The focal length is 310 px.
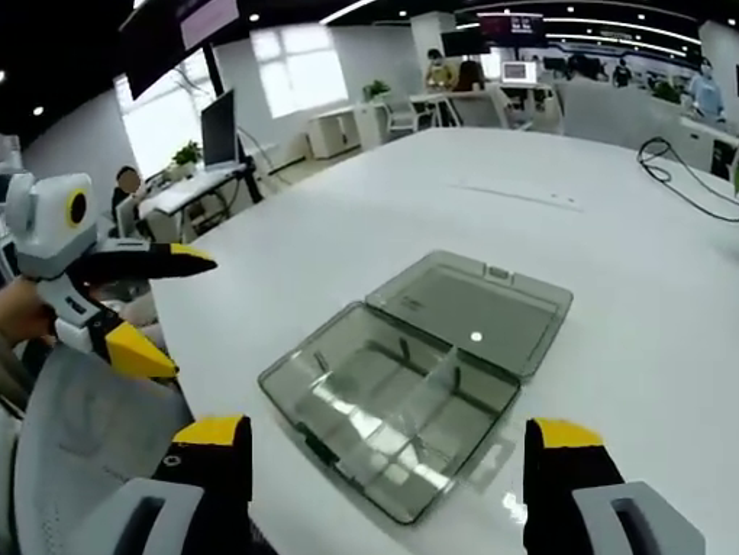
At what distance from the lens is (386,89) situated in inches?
149.57

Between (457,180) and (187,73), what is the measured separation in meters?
4.920

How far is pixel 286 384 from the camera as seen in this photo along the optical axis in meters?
0.239

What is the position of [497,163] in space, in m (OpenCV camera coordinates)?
(0.305, -0.279, 0.657)

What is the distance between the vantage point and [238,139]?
80.9 cm

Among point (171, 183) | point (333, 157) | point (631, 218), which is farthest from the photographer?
point (333, 157)

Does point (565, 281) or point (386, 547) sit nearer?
point (386, 547)

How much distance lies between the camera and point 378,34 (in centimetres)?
479.8

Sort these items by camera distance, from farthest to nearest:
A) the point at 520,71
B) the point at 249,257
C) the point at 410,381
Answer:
the point at 520,71 > the point at 249,257 > the point at 410,381

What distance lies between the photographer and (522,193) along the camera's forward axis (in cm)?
49.1

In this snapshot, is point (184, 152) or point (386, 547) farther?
point (184, 152)

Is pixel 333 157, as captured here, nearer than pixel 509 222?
No

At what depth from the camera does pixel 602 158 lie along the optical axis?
1.945 ft

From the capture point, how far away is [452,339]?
0.772ft

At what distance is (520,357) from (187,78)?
520.9 centimetres

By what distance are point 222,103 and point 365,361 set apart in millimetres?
915

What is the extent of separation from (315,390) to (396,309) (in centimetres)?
10.6

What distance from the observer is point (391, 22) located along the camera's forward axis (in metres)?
4.672

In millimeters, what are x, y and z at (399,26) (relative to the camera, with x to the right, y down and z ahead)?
(527, -5414, 4941)

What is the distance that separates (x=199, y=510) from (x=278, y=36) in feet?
19.131

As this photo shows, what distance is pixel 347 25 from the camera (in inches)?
173.13

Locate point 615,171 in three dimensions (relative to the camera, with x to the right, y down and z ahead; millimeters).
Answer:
(570, -256, 515)

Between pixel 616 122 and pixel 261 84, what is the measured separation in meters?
4.984
